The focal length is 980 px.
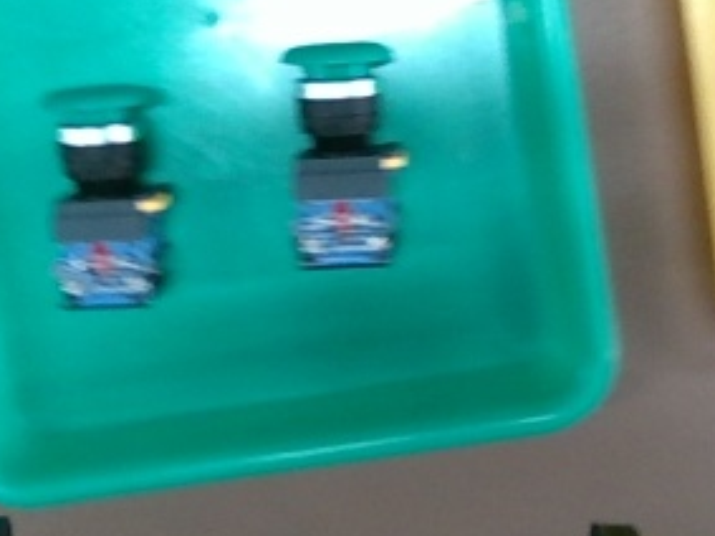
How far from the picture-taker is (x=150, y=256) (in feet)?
1.158

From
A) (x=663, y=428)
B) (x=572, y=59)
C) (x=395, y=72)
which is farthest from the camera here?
(x=663, y=428)

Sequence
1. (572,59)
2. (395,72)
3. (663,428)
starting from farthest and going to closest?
(663,428) > (395,72) > (572,59)

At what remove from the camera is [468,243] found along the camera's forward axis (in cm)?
37.0

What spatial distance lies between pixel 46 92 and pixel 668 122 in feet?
0.763

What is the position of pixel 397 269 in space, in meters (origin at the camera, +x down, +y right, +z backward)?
(0.000, 0.015, -0.375)

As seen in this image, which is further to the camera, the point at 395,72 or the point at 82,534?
the point at 82,534

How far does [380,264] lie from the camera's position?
0.347 meters

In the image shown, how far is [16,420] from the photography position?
391 mm

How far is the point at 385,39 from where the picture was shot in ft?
1.165

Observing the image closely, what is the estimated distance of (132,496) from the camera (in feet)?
1.313

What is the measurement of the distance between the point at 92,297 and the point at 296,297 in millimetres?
76

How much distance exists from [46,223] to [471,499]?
19.7 cm

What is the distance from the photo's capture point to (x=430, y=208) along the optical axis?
36.9 centimetres

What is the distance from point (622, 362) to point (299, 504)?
13.9cm

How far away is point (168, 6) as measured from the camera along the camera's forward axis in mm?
357

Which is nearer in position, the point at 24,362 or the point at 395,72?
the point at 395,72

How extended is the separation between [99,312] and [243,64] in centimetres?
11.2

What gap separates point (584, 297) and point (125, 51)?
19.2 cm

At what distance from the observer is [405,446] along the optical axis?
14.39 inches

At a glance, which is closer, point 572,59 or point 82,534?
point 572,59

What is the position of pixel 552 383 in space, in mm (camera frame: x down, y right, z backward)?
(42, 72, -365)

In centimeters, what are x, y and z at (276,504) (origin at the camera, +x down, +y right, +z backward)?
(9.3, -3.2, -39.8)
